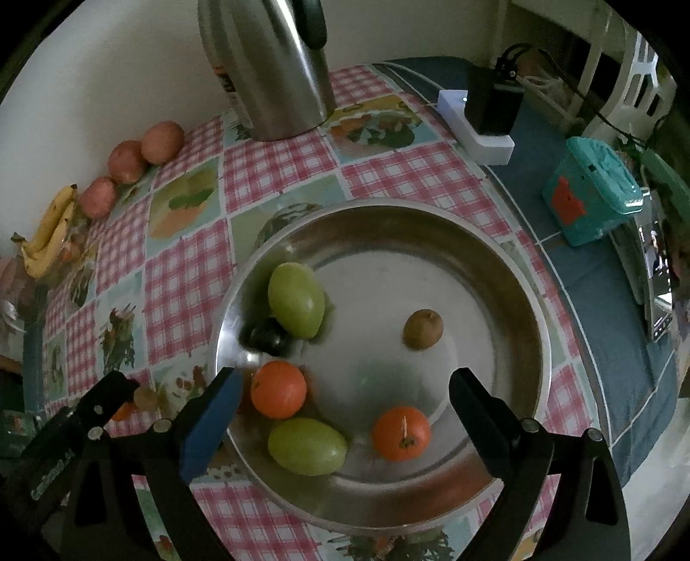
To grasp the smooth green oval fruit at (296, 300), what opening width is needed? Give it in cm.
4.0 cm
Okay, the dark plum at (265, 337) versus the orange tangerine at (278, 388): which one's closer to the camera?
the orange tangerine
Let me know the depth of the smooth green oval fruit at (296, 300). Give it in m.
0.169 m
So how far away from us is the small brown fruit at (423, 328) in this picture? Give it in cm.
16.0 cm
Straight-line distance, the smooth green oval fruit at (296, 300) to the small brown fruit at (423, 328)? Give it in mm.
82 mm
